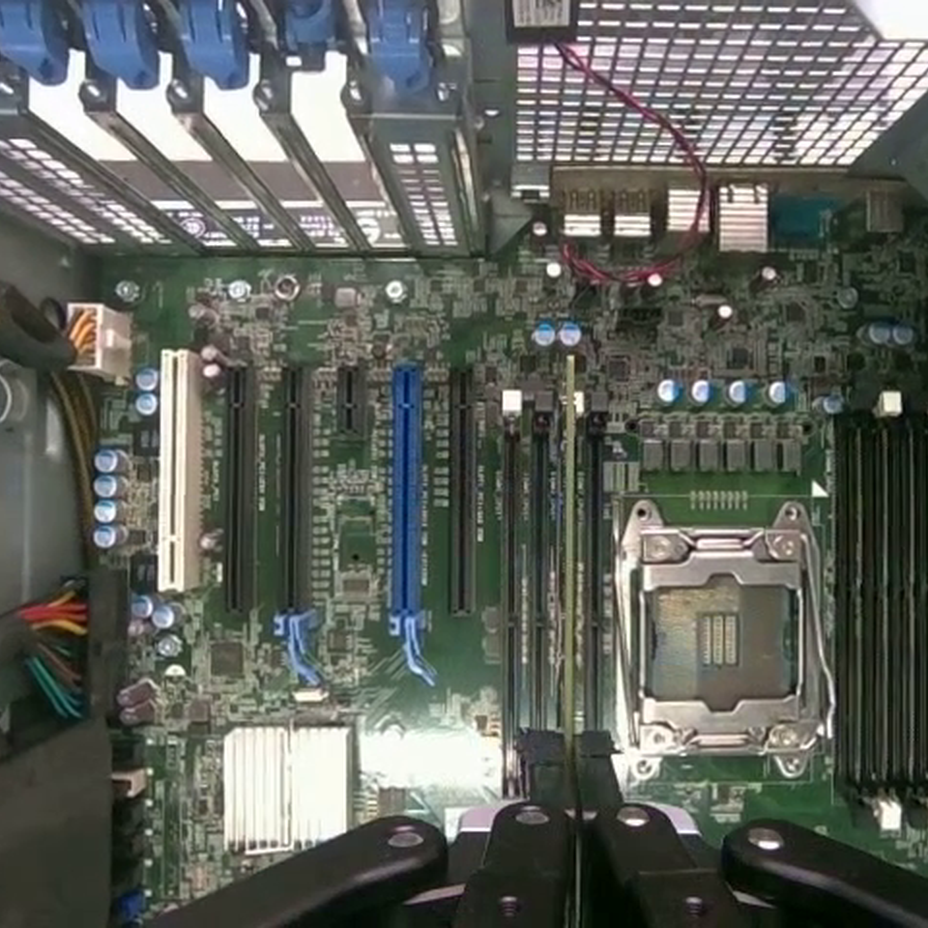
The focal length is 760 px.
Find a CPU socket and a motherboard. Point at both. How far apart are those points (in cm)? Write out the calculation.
CPU socket: at (722, 662), depth ~ 28.0 cm
Motherboard: at (435, 507), depth ~ 28.2 cm
Gap across the image ~ 12.0 cm
Depth gap = 28.2 - 28.0 = 0.2 cm
Total distance = sqrt(gap across the image**2 + depth gap**2) = sqrt(12.0**2 + 0.2**2) = 12.0 cm
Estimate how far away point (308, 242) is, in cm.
27.1
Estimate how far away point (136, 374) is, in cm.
27.9
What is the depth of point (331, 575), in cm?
28.1
